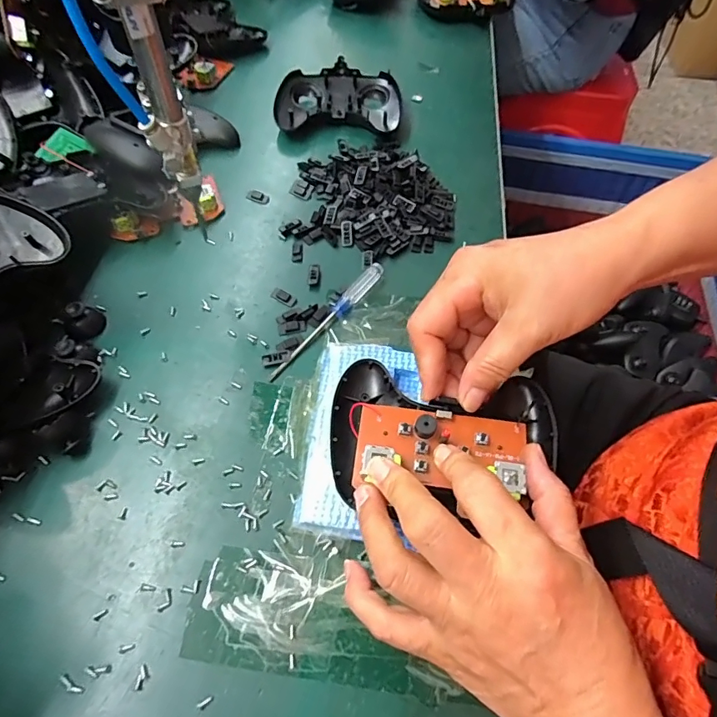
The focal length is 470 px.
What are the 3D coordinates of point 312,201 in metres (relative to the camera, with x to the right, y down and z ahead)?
(-0.040, -0.136, 0.406)

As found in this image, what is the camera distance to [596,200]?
1119 mm

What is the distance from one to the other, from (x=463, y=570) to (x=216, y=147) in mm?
417

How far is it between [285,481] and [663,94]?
8.175 ft

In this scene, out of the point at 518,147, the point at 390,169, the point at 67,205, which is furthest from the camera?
the point at 518,147

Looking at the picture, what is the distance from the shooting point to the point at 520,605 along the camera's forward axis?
18.7 cm

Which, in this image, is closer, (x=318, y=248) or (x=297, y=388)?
(x=297, y=388)

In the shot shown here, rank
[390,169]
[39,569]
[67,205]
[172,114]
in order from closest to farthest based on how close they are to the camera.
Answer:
[172,114] → [39,569] → [67,205] → [390,169]

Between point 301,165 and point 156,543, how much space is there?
0.329 metres

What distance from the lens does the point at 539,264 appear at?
8.91 inches

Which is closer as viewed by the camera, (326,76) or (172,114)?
(172,114)

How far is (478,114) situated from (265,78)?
0.235 metres

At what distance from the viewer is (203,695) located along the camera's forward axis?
0.739ft

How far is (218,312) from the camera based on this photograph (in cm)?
34.5

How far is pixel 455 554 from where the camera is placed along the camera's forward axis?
188mm

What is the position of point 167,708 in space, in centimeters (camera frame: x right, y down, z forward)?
(-9.0, 16.5, 22.2)

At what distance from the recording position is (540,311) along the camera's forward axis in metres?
0.227

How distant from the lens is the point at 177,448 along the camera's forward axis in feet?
0.949

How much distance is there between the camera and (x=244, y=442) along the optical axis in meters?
0.291

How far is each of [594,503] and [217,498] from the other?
0.259m

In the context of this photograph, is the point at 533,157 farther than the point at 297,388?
Yes

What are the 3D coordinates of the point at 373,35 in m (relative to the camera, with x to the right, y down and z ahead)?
(0.019, -0.392, 0.569)

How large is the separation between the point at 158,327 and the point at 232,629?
0.203m
